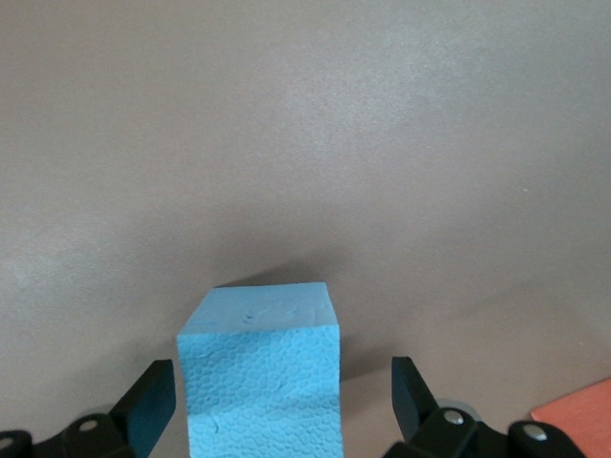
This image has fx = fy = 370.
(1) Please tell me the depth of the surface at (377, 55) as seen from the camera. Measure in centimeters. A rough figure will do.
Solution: about 18 cm
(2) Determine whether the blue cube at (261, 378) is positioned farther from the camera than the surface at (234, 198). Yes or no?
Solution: no
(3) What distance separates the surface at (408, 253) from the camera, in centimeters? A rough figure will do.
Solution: about 19 cm
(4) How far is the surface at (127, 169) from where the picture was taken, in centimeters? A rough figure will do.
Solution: about 18 cm
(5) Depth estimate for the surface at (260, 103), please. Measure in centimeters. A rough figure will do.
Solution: about 18 cm
